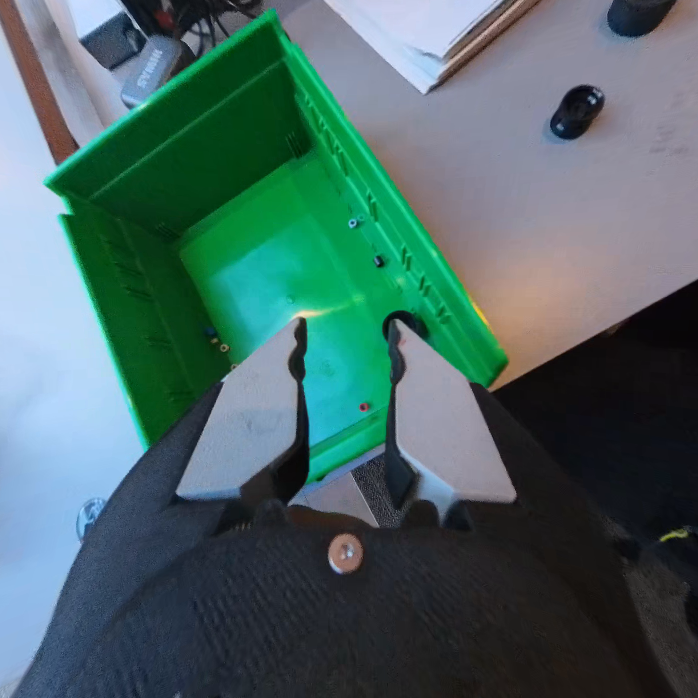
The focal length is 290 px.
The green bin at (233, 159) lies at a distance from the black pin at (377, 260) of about one hundred sixty-six millimetres.
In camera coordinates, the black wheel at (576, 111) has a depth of two hundred forty-three millimetres.
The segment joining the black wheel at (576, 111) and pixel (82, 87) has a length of five hundred sixty-two millimetres.
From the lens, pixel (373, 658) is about forty millimetres away.
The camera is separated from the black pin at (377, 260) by two hundred sixty millimetres.
